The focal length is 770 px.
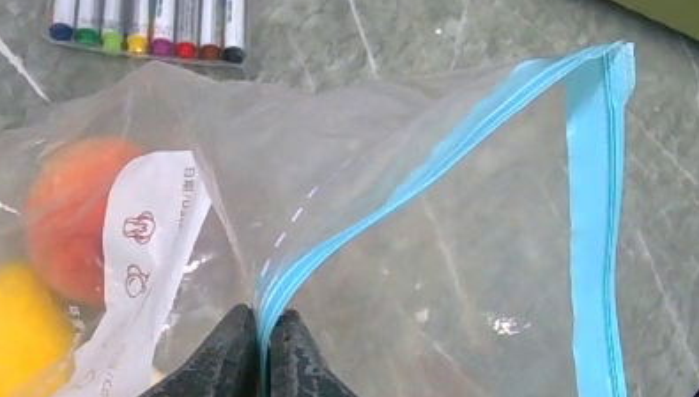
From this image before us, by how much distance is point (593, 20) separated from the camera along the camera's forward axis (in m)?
0.505

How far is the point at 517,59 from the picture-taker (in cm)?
47.1

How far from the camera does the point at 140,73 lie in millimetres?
380

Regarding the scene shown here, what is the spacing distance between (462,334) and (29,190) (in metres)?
0.223

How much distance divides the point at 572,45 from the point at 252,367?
0.418 m

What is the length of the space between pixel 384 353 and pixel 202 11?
198mm

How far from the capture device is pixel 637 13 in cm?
52.0

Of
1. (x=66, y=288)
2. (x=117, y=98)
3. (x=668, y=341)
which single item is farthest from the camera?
(x=668, y=341)

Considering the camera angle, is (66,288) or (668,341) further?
(668,341)

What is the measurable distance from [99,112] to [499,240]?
0.723ft

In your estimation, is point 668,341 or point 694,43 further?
point 694,43

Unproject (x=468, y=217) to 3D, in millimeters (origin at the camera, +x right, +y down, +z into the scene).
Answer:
(64, 10, 422)

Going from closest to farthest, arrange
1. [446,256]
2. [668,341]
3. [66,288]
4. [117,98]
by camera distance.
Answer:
[66,288], [117,98], [446,256], [668,341]

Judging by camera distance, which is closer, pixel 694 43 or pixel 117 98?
pixel 117 98

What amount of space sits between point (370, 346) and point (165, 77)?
0.169 meters

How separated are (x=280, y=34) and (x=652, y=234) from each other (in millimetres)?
245

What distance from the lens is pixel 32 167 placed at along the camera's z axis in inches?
13.29

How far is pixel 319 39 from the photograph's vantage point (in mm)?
428

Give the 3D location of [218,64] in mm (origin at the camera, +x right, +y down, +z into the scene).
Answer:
(-68, -68, 392)

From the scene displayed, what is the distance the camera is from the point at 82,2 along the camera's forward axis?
373mm

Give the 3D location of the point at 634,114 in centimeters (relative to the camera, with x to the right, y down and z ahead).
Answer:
(17.6, -5.2, 48.9)

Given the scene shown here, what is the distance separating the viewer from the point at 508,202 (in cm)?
43.3

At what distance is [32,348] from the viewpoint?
274 mm
